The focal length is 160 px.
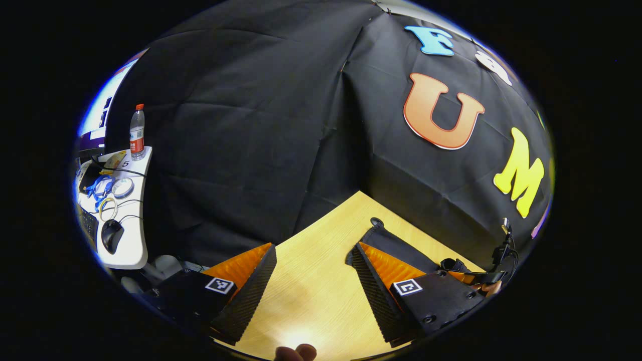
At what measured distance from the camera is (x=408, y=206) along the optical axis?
0.518 metres

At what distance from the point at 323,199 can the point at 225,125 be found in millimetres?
546

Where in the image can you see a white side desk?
(133, 240)

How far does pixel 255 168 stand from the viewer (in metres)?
0.568

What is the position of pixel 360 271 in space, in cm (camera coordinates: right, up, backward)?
(3.5, -8.7, -11.6)

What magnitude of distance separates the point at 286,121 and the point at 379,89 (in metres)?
0.349

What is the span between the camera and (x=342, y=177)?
65.4cm

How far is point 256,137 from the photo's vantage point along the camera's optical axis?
1.639 ft

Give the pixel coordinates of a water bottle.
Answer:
(137, 131)

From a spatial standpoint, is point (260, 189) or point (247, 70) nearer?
point (247, 70)

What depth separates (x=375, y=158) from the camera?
0.538m

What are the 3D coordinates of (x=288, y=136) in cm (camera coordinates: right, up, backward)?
(-11.2, 18.9, -53.6)

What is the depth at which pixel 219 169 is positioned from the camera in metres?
0.519

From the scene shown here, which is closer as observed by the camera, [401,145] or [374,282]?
[374,282]

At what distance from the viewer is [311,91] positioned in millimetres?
464

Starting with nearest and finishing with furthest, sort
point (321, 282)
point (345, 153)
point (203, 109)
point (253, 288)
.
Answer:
point (253, 288) < point (321, 282) < point (203, 109) < point (345, 153)

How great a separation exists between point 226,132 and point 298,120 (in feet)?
0.834

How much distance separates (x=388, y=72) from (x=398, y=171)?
41.2cm

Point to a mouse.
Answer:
(111,234)

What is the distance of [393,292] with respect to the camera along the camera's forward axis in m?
0.064
